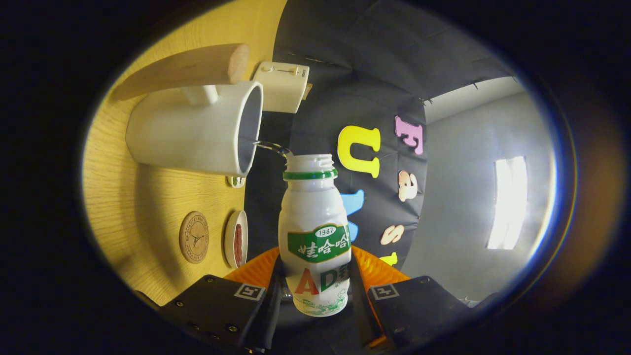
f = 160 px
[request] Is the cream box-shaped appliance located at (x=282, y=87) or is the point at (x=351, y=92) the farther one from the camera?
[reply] the point at (x=351, y=92)
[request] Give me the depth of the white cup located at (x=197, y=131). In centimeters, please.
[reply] 8.5 cm
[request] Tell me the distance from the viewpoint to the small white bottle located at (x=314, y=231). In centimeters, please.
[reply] 9.5 cm
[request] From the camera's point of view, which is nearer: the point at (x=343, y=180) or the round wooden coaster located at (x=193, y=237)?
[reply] the round wooden coaster located at (x=193, y=237)
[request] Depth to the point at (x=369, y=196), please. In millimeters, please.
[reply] 1047 mm
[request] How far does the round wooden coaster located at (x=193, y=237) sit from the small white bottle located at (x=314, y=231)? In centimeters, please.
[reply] 23.7 cm
